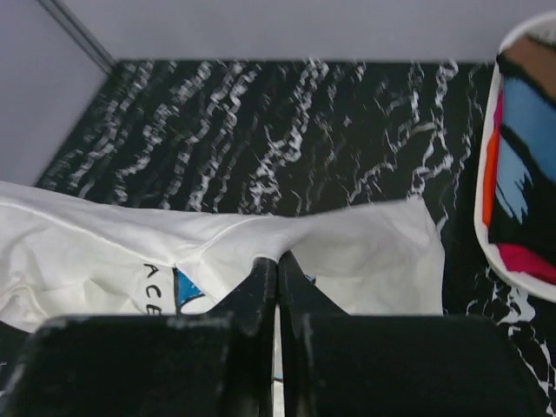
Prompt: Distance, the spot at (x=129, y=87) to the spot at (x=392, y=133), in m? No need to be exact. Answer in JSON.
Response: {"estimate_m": 0.58}

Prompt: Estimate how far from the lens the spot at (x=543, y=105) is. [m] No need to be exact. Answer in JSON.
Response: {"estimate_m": 0.31}

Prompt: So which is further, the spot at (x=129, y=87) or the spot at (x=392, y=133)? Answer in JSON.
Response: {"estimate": "spot at (x=129, y=87)"}

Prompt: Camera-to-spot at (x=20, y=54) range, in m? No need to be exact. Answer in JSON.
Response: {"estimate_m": 0.65}

